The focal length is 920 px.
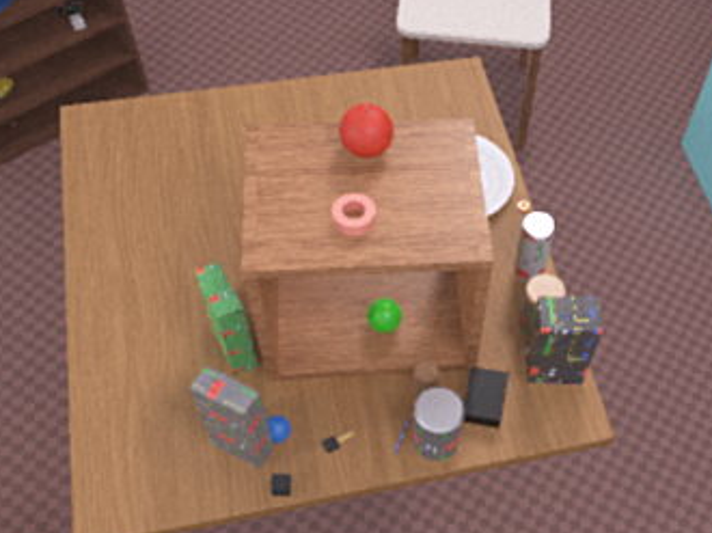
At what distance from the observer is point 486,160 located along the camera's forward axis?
171.7 centimetres

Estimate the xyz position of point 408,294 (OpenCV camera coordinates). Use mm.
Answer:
(89, 47, 1541)

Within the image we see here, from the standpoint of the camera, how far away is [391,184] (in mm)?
1309

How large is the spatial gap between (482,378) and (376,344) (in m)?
0.182

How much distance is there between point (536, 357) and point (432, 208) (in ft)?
0.967

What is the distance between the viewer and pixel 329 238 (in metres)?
1.257

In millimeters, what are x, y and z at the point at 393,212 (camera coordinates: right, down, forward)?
(53, -74, 1280)

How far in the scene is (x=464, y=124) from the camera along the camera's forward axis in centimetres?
137.2

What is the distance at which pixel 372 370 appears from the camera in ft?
4.797

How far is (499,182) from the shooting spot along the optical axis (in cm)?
168.3

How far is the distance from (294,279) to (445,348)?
283 mm

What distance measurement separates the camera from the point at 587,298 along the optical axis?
1349 millimetres

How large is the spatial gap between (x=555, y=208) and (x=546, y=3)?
611mm

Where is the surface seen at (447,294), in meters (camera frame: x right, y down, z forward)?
(0.154, 0.047, 1.539)

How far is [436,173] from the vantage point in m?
1.319

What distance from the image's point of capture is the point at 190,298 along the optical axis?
1.571m

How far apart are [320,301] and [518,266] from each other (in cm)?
33.9

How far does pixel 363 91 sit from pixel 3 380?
1362mm
